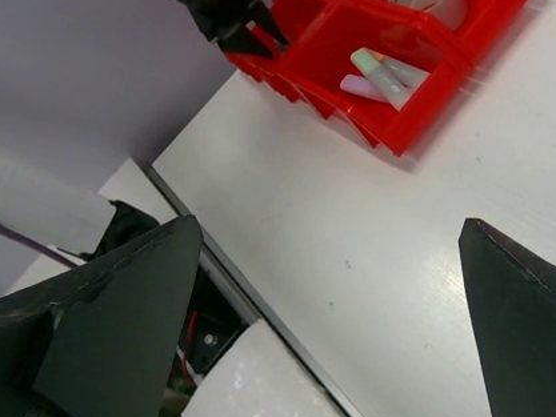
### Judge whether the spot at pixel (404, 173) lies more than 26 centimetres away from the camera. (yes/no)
Yes

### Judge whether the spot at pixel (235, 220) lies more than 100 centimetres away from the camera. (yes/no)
No

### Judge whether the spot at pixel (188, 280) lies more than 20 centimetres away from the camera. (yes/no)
No

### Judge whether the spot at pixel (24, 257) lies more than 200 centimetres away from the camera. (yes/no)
No

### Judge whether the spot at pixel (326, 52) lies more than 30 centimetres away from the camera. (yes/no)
Yes

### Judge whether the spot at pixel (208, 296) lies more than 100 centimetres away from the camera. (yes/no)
No

